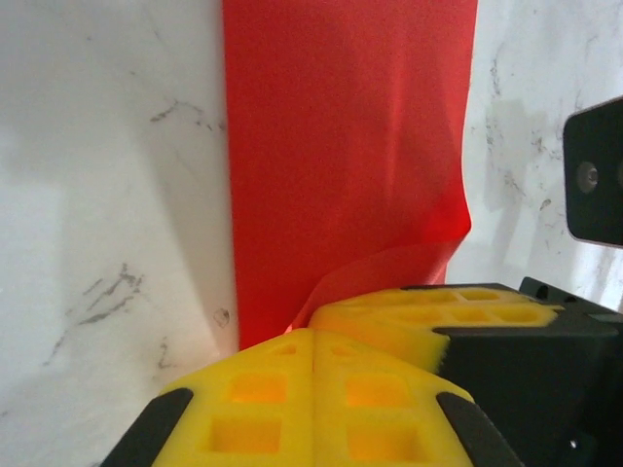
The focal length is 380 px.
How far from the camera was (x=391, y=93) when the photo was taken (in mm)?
111

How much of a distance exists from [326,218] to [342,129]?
24mm

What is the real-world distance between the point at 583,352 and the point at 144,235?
9.3cm

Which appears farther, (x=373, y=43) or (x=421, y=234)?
(x=421, y=234)

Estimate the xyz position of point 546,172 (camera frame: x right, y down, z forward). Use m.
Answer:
(0.129, -0.032, 0.206)

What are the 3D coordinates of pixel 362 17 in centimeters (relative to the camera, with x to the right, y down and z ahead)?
(1.3, -5.5, 9.7)

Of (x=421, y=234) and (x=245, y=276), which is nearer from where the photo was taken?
(x=245, y=276)

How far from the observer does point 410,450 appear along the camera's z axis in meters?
0.06

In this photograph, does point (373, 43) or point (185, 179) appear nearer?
point (185, 179)

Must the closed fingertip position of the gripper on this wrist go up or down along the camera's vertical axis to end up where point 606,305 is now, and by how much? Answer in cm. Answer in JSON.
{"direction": "down", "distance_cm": 5.1}

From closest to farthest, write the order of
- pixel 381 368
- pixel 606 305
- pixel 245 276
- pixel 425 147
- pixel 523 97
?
pixel 381 368
pixel 245 276
pixel 425 147
pixel 523 97
pixel 606 305

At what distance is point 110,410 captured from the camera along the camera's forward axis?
0.259 feet

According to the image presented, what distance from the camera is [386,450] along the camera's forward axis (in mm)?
59

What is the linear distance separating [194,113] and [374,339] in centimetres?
6.4

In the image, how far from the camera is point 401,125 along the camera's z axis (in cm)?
11.7

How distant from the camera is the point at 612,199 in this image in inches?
4.60

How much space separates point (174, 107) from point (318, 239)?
0.05 m

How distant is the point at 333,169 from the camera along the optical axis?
10.3 centimetres

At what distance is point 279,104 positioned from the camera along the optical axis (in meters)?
0.09

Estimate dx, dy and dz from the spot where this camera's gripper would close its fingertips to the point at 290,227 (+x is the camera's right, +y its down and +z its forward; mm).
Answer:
(-6, -31, 3)

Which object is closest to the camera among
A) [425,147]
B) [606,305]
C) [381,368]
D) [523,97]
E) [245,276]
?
[381,368]

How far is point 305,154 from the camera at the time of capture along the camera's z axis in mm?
96

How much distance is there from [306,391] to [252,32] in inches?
2.80

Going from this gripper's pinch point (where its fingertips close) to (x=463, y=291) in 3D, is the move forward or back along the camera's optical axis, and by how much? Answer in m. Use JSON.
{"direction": "forward", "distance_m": 0.026}

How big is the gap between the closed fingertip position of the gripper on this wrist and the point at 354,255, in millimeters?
34

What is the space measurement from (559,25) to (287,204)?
16.7cm

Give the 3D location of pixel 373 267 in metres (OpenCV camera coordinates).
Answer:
(0.020, 0.011, 0.123)
